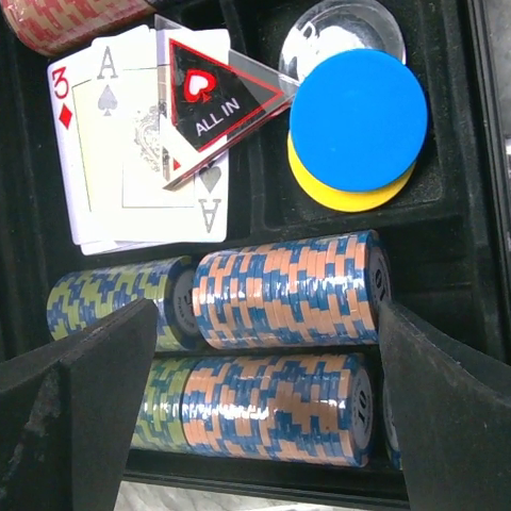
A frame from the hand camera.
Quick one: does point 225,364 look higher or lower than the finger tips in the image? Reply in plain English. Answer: In the image, point 225,364 appears lower than the finger tips.
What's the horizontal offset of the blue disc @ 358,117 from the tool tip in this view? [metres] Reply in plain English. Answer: The sideways correction needed to align the end effector with the blue disc @ 358,117 is 0.033 metres to the right.
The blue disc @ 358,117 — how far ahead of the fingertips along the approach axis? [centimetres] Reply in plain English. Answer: The approach depth from the fingertips to the blue disc @ 358,117 is about 6.0 centimetres.
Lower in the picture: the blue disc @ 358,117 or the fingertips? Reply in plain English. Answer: The fingertips are lower in the picture.
